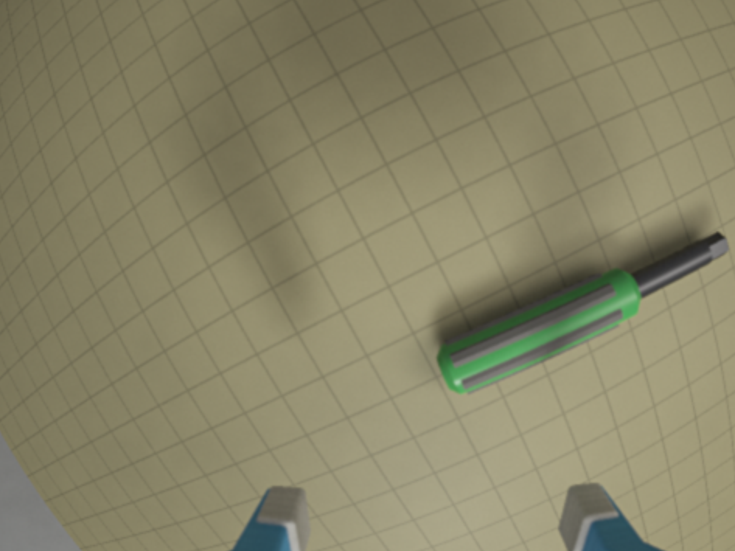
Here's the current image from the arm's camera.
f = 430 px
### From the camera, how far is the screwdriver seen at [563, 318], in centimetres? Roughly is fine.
13 cm.

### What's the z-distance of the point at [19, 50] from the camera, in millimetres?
156 mm.

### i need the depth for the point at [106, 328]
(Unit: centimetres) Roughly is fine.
17 cm.

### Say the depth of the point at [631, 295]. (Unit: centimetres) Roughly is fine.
13 cm.

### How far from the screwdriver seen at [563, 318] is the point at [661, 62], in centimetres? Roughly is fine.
11 cm.

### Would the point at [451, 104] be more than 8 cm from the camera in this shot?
Yep.

